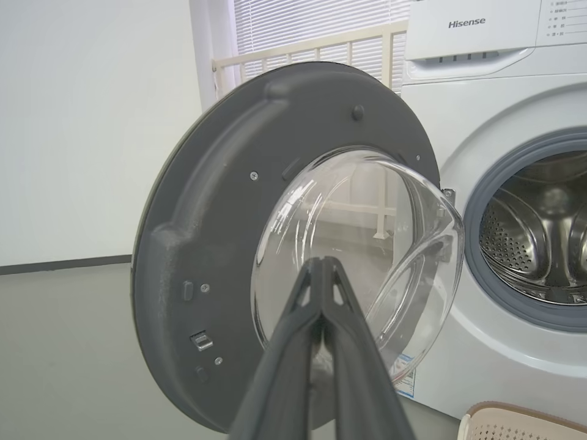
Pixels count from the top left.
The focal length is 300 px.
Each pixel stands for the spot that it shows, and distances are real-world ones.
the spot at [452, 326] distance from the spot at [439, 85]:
451 millimetres
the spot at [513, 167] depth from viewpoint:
441 millimetres
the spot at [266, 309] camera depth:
294 millimetres
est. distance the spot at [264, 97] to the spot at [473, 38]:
379 millimetres
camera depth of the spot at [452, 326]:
547 millimetres
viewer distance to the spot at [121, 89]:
1600 millimetres
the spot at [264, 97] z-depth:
283 millimetres
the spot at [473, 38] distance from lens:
433 millimetres
